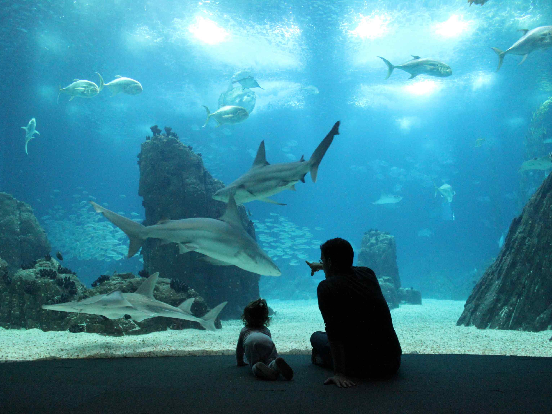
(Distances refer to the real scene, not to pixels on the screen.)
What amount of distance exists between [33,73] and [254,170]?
29134 mm

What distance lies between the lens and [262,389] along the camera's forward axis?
230 centimetres

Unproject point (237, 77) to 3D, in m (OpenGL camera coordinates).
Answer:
(-2.18, 7.31, -16.14)

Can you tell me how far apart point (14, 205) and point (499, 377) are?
17126 millimetres

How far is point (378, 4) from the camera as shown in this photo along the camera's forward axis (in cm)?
1570

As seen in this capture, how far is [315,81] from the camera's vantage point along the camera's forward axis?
2641cm

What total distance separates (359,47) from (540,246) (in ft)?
60.0

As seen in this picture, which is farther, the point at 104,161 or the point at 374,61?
the point at 104,161

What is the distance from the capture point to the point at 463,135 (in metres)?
49.9

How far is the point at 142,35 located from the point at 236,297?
18639 millimetres

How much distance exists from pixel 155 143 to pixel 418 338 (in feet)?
31.6

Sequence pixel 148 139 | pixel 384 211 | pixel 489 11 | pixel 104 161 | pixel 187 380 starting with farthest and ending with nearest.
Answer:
pixel 384 211 > pixel 104 161 > pixel 489 11 > pixel 148 139 > pixel 187 380

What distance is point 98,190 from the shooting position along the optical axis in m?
68.5

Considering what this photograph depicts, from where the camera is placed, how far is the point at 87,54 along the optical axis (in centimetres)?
2126

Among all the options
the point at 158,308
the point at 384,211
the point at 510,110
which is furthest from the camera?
the point at 384,211

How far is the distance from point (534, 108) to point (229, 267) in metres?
37.7

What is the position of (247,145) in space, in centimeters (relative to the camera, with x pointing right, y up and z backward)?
(-455, 973, -4512)

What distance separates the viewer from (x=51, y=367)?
3.12 meters

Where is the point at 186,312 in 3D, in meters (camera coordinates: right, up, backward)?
(-1.34, -1.58, -4.27)

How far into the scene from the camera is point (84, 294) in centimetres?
620

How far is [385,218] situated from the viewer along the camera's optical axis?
66.6 m

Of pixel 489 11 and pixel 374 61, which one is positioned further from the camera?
pixel 374 61

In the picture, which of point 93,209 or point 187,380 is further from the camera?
point 93,209
